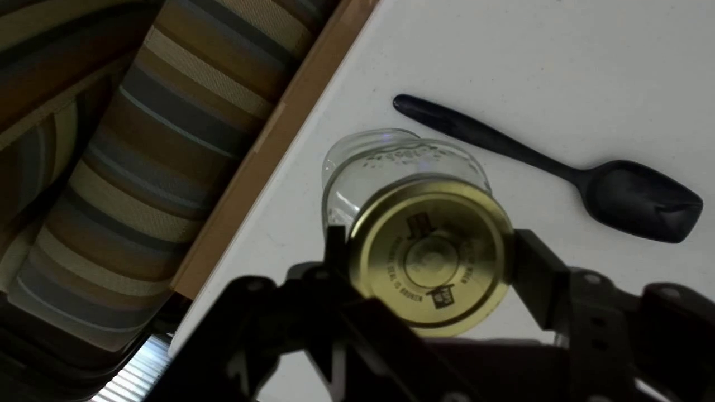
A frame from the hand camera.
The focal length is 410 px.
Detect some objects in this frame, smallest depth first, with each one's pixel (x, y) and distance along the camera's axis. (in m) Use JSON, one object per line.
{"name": "black plastic spoon", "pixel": [633, 198], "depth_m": 0.318}
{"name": "striped cushion", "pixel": [203, 82], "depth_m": 0.344}
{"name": "striped cushion", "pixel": [62, 62], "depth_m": 0.347}

